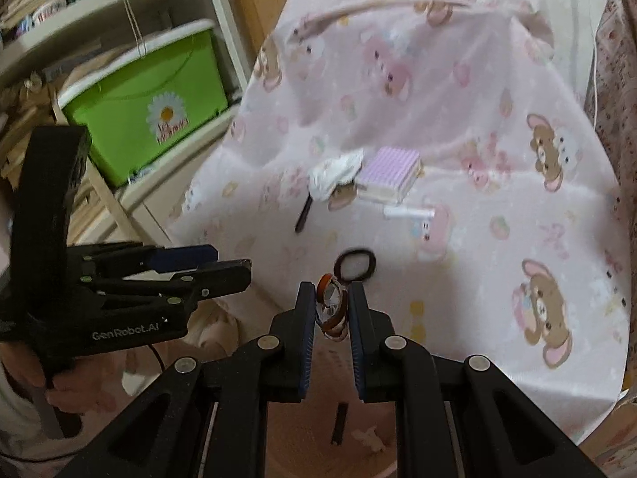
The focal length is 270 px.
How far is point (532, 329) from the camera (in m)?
0.151
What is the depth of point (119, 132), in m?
0.444
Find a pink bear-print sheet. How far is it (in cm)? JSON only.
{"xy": [423, 56], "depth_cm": 23.2}
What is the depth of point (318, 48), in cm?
29.5
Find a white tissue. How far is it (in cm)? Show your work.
Position in the image: (339, 170)
Edge pixels: (309, 192), (363, 151)
Size in the image = sqrt((363 - 309)^2 + (192 - 151)^2) = 68 px
Actual size ≈ 8.0 cm
Distance from the camera = focal length * actual size / size in the image = 270 * 8.0 / 68 = 31.8 cm
